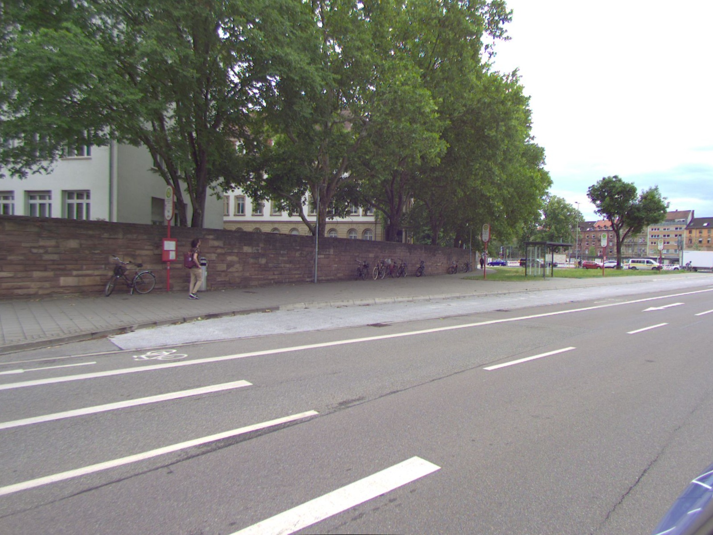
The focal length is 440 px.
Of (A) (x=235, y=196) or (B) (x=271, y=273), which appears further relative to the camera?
(A) (x=235, y=196)

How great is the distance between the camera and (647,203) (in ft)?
167

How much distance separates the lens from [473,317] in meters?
13.1

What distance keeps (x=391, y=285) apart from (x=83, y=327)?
1393 cm

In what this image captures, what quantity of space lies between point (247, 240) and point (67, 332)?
10.1m

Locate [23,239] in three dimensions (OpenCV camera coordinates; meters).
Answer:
(-9.23, -0.76, 12.14)

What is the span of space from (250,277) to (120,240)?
5.33 m

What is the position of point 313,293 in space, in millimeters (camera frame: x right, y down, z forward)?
(-1630, 913, 16494)

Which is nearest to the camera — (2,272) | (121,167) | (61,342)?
(61,342)

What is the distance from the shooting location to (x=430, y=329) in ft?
34.1

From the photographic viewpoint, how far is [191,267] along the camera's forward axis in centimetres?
1365

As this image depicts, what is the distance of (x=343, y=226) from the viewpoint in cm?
6244

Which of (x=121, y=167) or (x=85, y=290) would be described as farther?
(x=121, y=167)

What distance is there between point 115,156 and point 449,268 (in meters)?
27.1

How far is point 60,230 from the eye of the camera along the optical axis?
505 inches

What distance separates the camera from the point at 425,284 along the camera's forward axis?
74.1 feet

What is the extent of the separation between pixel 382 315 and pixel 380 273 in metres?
13.0

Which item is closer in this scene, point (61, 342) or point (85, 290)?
point (61, 342)

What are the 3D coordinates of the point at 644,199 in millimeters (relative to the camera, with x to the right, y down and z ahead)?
(33221, -7617, 51536)

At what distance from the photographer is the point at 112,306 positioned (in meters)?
11.7

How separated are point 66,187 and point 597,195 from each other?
53581 millimetres

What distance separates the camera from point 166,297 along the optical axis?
1364 centimetres

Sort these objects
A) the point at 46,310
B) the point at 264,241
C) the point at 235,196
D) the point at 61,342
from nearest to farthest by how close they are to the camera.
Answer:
the point at 61,342 < the point at 46,310 < the point at 264,241 < the point at 235,196
